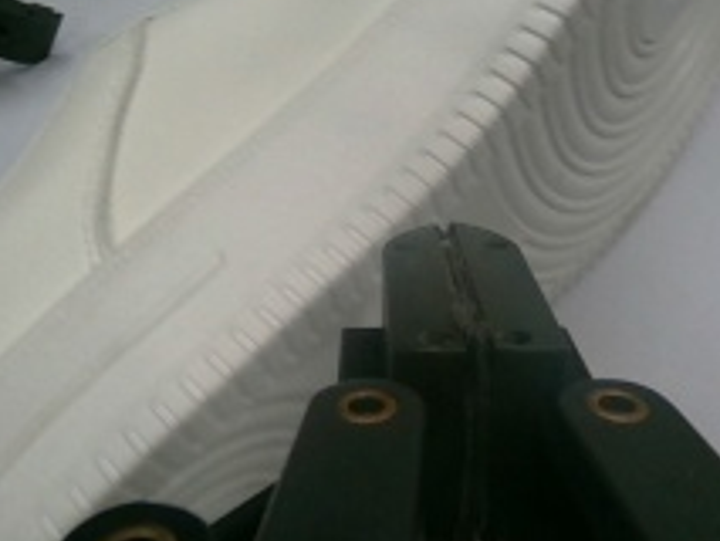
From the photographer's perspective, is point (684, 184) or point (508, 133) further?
point (684, 184)

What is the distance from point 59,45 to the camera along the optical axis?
288 mm

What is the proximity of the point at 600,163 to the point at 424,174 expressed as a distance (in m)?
0.074

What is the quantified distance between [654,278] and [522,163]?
0.260ft

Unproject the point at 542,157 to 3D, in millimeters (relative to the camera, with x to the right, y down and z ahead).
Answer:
(38, -24, 150)

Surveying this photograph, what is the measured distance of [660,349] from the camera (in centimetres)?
19.3

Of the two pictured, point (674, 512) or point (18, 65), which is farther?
point (18, 65)

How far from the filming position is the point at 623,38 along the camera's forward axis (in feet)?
0.497

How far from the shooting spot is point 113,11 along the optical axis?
29.4 centimetres

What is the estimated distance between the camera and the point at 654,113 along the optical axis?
0.187 meters

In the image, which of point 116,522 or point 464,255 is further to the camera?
point 464,255

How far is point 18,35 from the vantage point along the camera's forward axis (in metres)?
0.264

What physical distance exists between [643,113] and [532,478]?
132 mm

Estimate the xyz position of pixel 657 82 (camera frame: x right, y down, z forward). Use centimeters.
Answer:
(7.4, -4.7, 17.8)

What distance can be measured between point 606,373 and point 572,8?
0.100 meters

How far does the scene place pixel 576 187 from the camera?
17.3 centimetres

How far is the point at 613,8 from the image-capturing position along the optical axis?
14.1 cm

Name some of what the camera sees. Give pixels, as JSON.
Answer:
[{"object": "white sneaker", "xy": [309, 224]}]
